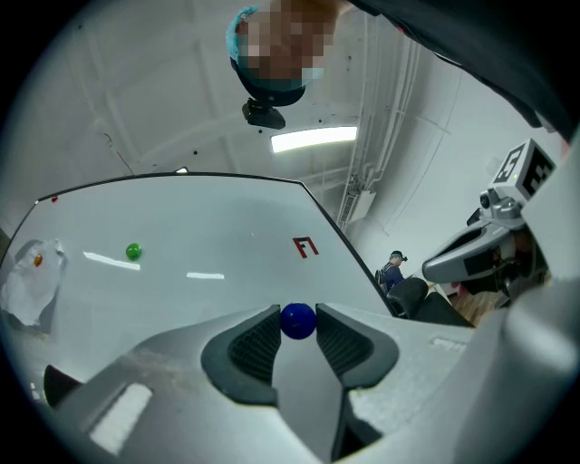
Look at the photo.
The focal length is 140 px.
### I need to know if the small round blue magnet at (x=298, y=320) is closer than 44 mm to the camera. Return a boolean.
False

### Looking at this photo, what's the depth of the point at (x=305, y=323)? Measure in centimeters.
Its depth is about 9.6 cm.

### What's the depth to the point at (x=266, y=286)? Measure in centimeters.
Somewhere near 21.5 cm.

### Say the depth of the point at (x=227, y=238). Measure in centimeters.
The depth is 25.2 cm.

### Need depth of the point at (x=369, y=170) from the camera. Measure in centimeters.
Close to 234.5 cm.

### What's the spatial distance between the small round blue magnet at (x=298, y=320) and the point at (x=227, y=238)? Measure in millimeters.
The distance is about 213 mm.

